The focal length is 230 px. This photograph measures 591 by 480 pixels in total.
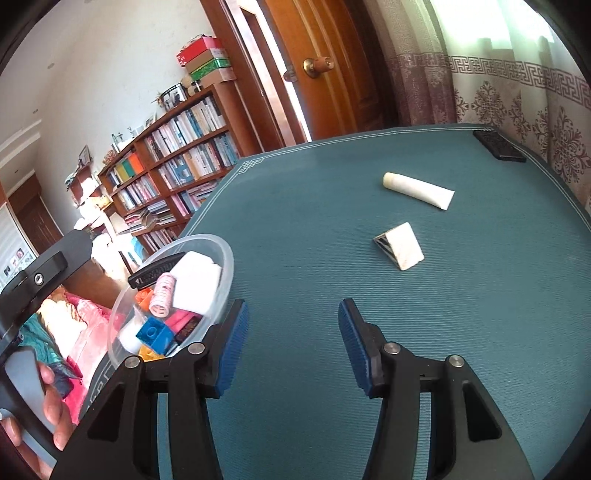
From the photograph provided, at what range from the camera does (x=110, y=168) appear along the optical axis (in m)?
1.514

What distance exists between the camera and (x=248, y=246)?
31.8cm

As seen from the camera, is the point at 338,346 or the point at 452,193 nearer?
the point at 338,346

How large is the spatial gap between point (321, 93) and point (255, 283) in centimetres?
63.5

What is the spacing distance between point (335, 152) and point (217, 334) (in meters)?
0.474

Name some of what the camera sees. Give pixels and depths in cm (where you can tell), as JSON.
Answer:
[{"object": "clear plastic bowl", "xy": [226, 259]}, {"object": "white tube", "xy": [417, 191], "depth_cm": 25.7}, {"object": "black remote", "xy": [499, 145]}, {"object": "white wedge-shaped block", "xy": [400, 246], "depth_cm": 20.4}]

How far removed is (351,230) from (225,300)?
16.5 cm

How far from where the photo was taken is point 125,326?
0.223m

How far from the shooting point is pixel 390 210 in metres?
0.270

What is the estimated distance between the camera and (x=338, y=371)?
15.6cm

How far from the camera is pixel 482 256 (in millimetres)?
170

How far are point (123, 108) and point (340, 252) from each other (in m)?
2.103

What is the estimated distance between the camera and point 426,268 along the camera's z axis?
19.2cm

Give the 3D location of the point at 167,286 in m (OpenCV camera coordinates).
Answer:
(-0.165, 0.054, 0.266)

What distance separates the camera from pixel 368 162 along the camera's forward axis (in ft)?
1.273

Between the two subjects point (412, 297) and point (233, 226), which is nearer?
point (412, 297)

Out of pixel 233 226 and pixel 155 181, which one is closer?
pixel 233 226

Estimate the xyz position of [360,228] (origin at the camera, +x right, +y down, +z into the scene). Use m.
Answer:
(0.083, -0.021, 0.265)
